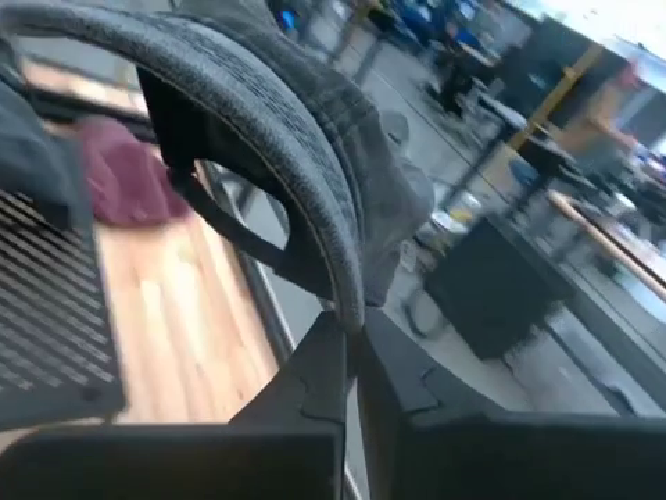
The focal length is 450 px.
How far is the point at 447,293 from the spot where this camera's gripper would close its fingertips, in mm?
2506

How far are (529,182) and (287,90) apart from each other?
3.07 m

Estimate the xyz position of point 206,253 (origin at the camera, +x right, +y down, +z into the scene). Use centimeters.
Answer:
(-18.6, 0.5, 64.6)

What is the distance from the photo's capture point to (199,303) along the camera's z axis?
56.8 centimetres

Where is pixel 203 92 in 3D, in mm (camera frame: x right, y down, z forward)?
(-24, -29, 82)

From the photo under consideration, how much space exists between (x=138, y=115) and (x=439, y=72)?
5026mm

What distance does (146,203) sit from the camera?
23.86 inches

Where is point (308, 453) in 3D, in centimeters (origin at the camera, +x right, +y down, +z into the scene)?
(-0.2, 1.6, 3.5)

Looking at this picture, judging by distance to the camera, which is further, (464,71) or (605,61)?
(464,71)

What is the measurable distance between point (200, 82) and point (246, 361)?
1.634 ft

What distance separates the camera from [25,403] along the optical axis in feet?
0.83

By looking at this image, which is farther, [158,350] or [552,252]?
[552,252]

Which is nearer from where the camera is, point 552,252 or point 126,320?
point 126,320

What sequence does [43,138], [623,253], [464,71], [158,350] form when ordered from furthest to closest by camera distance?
[464,71]
[623,253]
[158,350]
[43,138]

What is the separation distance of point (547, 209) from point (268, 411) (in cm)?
306.8

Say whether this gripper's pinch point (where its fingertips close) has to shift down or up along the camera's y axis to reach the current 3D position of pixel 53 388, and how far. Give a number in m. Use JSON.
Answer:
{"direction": "down", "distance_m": 0.068}

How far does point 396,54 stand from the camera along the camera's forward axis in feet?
17.05

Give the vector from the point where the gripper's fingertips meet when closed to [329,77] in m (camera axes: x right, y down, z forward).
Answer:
(-0.004, -0.062, 0.003)

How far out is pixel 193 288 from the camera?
584 millimetres

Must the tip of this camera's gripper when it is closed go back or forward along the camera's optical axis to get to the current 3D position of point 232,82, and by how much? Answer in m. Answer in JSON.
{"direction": "back", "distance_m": 0.024}

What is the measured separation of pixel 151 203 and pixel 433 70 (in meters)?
5.25

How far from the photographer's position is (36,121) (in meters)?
0.34

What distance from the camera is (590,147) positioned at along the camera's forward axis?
9.530 ft

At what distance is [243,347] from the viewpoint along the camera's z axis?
1.825 ft

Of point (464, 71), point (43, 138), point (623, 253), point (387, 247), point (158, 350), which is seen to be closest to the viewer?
point (387, 247)

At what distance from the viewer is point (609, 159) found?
297.6 centimetres

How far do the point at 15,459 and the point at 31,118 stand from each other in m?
0.39
